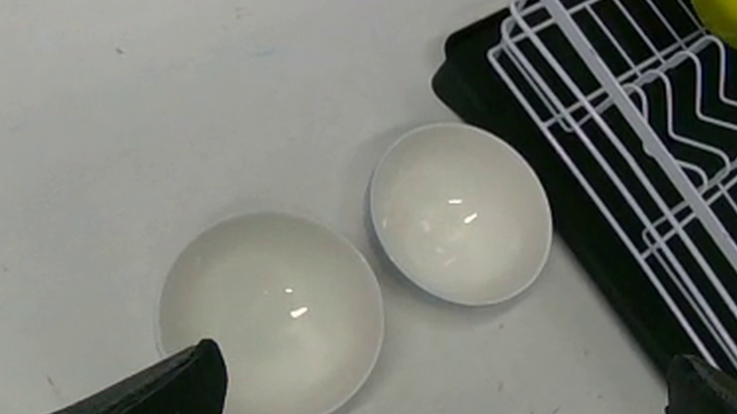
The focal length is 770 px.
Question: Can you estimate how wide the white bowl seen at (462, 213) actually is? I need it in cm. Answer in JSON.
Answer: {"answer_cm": 11.8}

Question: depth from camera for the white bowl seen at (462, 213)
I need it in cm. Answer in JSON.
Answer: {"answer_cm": 50.6}

